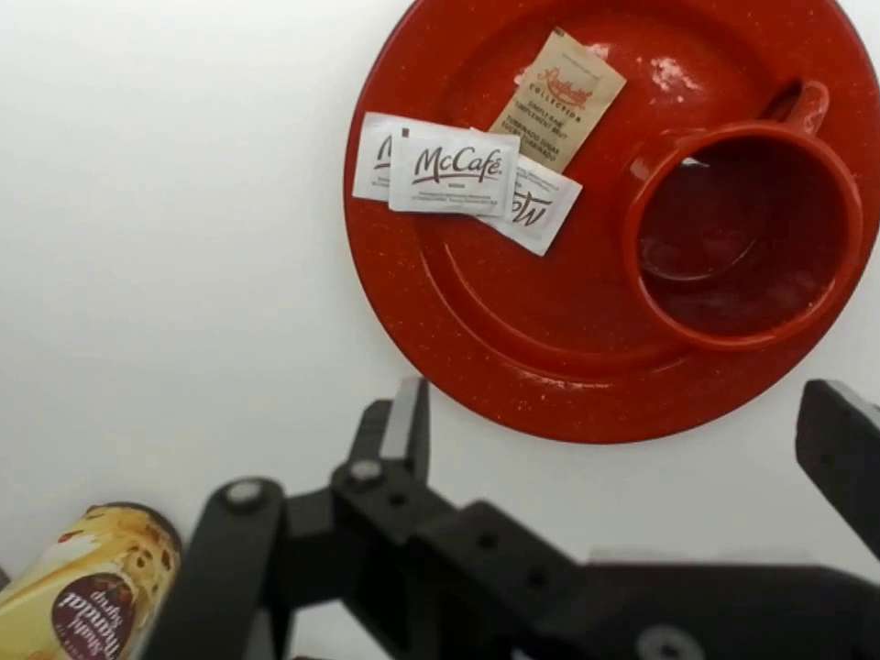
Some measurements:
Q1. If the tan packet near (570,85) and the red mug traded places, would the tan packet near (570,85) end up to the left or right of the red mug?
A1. right

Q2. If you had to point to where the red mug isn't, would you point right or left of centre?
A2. left

